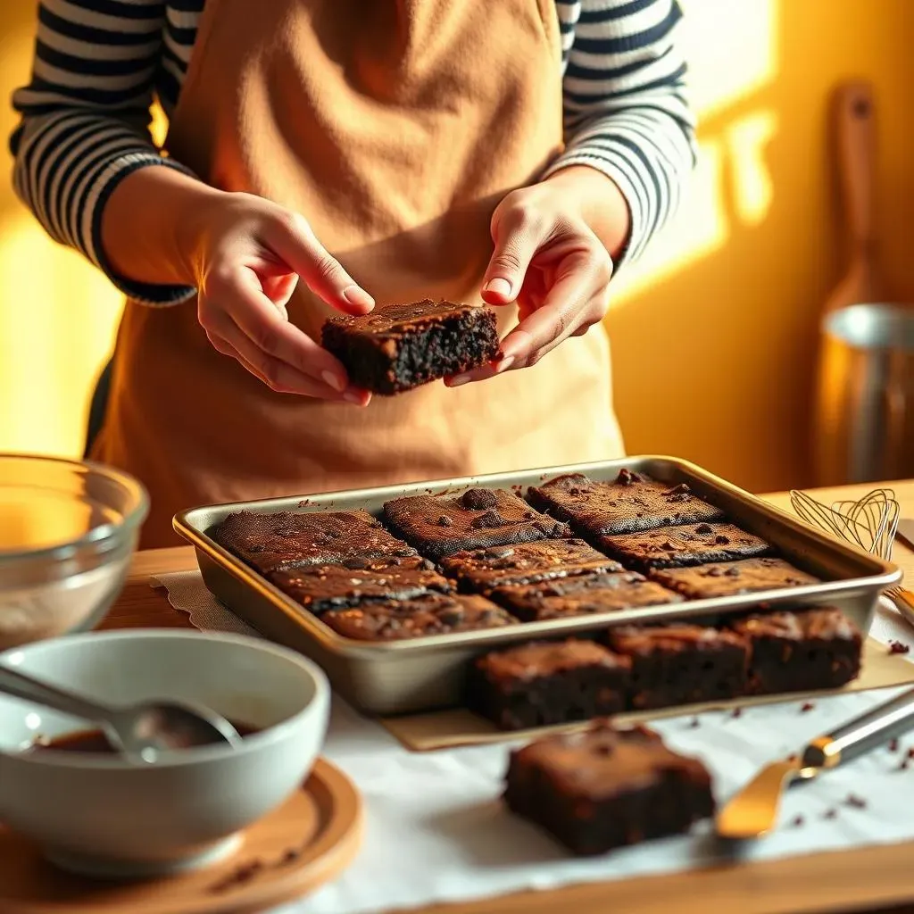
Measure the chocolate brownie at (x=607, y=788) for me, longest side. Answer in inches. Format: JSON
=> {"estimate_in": 3.0}
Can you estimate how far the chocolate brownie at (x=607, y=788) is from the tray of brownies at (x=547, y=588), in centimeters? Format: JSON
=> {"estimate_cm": 19.4}
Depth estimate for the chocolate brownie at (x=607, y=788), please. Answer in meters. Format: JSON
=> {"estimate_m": 0.826}
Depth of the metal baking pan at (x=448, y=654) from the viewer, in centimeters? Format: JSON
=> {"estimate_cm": 94.0}
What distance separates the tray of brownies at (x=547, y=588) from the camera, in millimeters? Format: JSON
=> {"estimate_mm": 1009}
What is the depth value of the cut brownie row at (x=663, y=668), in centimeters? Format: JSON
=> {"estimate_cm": 94.4}
